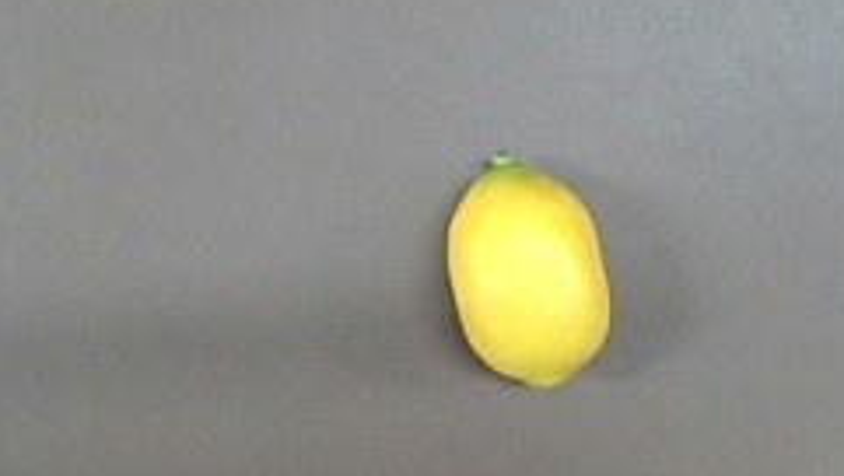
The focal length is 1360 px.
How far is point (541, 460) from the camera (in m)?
0.581
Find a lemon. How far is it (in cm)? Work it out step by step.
Location: (527, 267)
Endpoints: (528, 166), (528, 383)
Size in pixels = 383 − 166 = 217 px
Physical size ≈ 8.4 cm
Depth = focal length × physical size / size in pixels = 1360 × 8.4 / 217 = 52.6 cm
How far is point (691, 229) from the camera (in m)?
0.565
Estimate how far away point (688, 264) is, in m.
0.567
